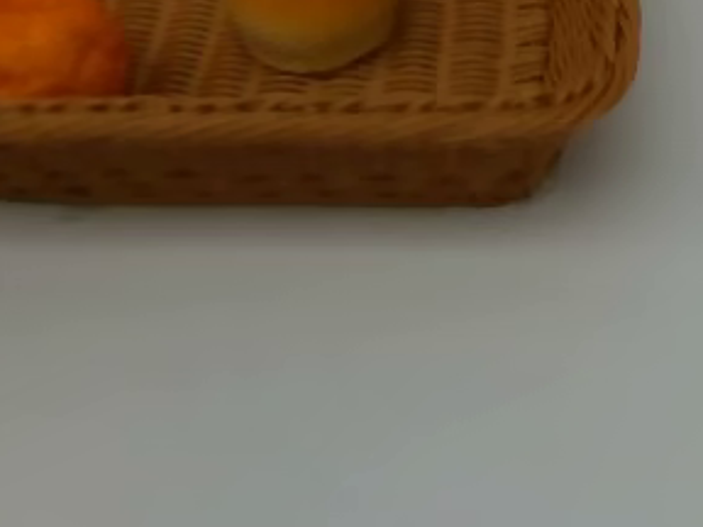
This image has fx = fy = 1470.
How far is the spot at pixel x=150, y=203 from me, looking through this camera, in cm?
Depth: 55.8 cm.
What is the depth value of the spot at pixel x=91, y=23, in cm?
Estimated at 54.3 cm.
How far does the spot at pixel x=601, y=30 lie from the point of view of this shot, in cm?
Looks like 51.2 cm.
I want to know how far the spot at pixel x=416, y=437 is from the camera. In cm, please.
I'd estimate 47.0 cm.
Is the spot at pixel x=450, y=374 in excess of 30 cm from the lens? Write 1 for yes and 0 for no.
1
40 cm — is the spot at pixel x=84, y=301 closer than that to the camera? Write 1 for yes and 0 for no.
0
